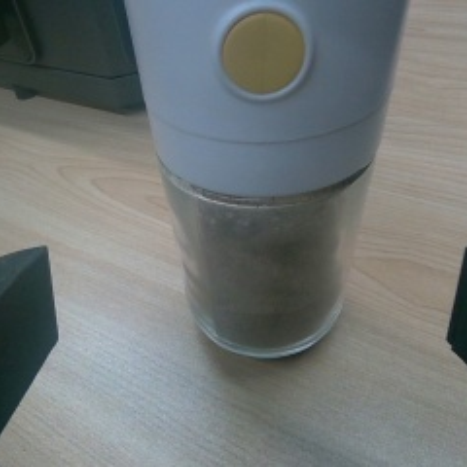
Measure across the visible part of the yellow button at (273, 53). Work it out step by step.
Real size ≈ 1.3 cm
Endpoints: (222, 53), (304, 53)
Size in the image = 304 − 222 = 82 px
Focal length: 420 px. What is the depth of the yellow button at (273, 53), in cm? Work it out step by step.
Depth = focal length × real size / size in the image = 420 × 1.3 / 82 = 6.7 cm
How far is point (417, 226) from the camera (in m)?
0.18
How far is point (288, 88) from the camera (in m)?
0.07
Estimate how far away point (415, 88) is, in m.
0.26
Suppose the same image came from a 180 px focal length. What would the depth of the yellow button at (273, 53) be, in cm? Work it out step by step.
Depth = focal length × real size / size in the image = 180 × 1.3 / 82 = 2.9 cm
